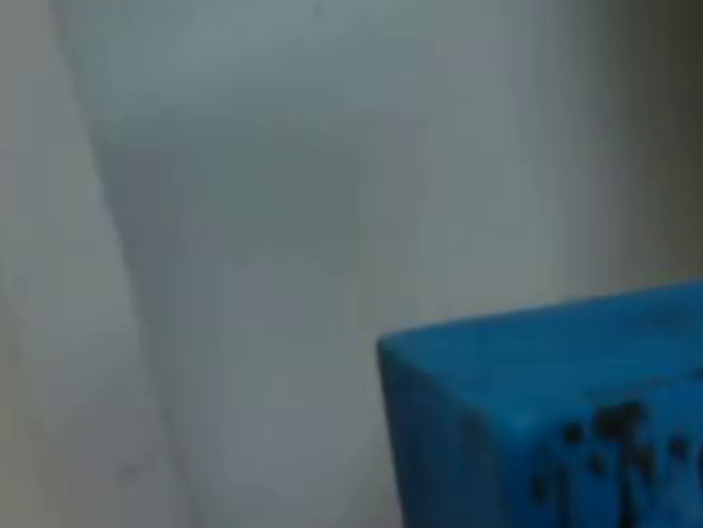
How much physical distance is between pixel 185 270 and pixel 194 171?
0.048ft

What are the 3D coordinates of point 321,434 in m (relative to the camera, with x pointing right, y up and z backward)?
(-0.004, -0.026, -0.210)

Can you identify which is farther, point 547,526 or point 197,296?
point 197,296

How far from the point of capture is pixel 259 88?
0.685 ft

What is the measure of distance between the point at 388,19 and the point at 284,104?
25mm

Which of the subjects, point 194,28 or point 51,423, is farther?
point 194,28

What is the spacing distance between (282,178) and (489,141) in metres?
0.040

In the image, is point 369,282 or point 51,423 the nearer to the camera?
point 51,423

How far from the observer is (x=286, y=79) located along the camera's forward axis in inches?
8.33

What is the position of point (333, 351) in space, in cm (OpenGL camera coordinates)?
(-0.3, -1.3, -21.2)

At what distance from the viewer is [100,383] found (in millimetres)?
115

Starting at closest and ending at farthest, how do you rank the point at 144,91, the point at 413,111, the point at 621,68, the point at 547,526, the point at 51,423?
the point at 547,526
the point at 51,423
the point at 144,91
the point at 413,111
the point at 621,68

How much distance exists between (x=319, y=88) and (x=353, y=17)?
0.014 meters

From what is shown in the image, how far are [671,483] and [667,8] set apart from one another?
18.7cm

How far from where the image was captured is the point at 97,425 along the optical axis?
114mm

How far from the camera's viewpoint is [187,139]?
20.1 centimetres

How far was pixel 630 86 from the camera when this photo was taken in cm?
25.2

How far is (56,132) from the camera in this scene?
0.115 metres

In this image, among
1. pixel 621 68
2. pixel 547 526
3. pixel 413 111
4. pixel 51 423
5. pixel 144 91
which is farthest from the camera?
pixel 621 68

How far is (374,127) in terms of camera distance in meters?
0.220

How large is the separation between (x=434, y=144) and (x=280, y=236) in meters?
0.033

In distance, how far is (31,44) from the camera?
0.374 ft

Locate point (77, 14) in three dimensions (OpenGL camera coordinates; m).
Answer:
(-0.038, 0.034, -0.192)
